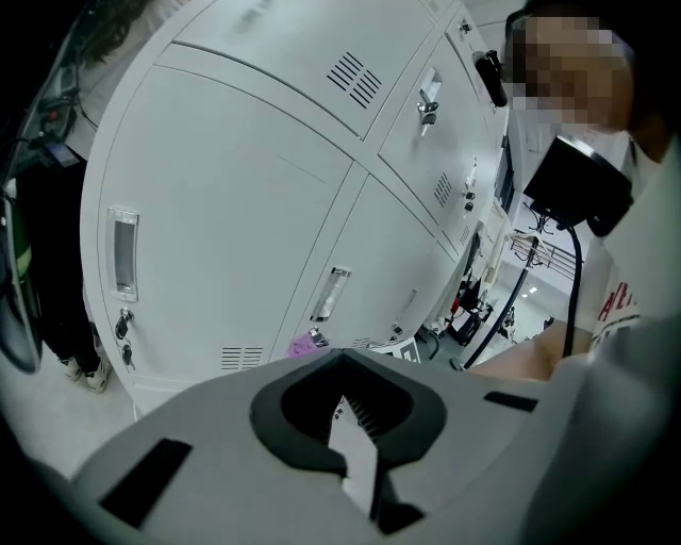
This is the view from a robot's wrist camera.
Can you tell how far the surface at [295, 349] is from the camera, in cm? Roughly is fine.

Its depth is about 27 centimeters.

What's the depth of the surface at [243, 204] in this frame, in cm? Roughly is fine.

Close to 14 centimeters.

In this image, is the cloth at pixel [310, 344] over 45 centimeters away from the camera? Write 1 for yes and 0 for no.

0

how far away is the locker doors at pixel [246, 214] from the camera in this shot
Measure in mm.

Estimated at 151 millimeters.

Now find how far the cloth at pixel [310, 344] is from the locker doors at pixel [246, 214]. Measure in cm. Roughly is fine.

They're about 23 centimeters apart.

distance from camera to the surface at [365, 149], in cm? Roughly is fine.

The surface at [365, 149] sits about 18 centimeters away.

